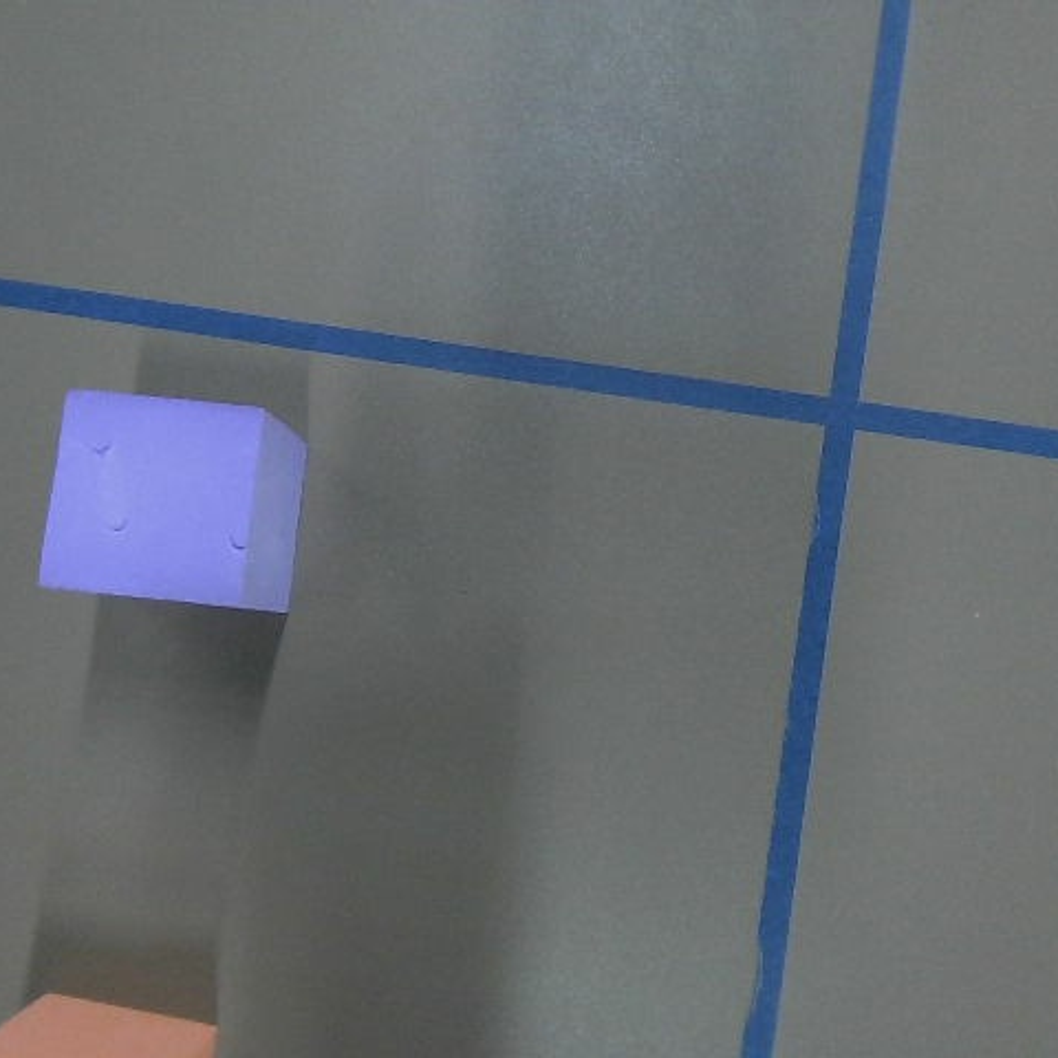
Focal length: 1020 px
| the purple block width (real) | 8.1 cm |
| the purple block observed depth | 30.2 cm |
